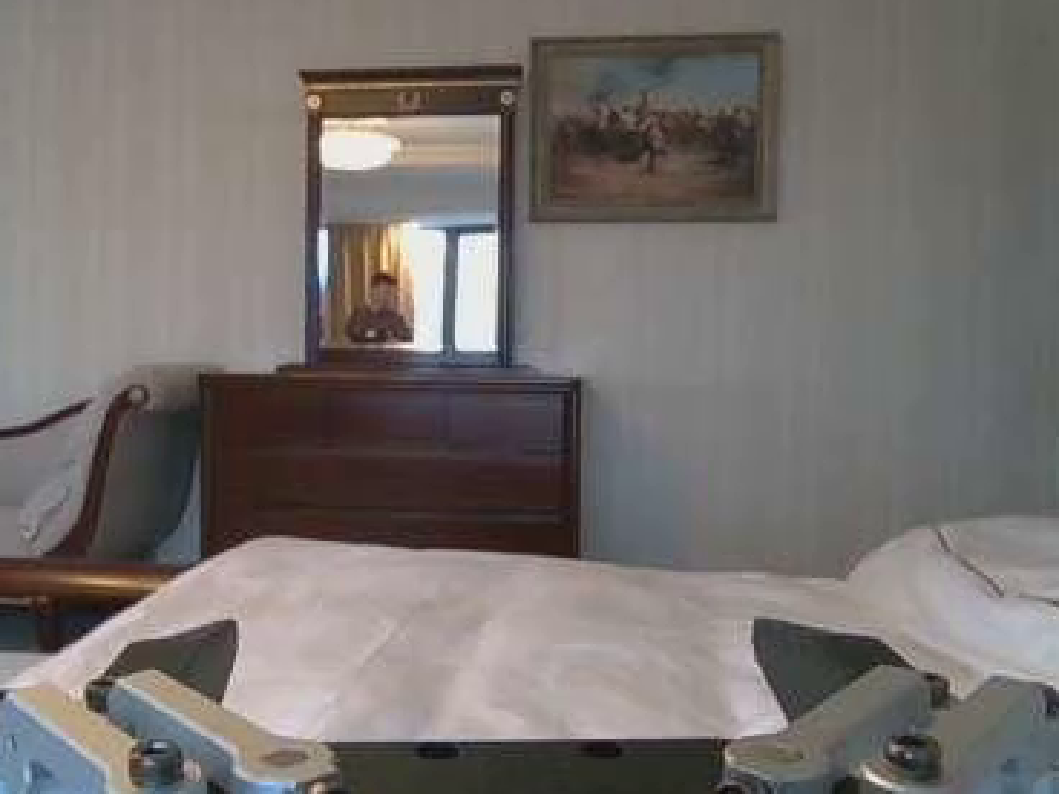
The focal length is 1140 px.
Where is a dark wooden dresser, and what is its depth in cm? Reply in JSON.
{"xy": [441, 455], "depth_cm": 319.8}
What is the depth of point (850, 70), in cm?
343.3
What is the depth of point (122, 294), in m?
3.738
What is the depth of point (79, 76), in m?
3.736
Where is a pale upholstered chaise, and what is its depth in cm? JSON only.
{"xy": [90, 481], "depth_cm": 307.2}
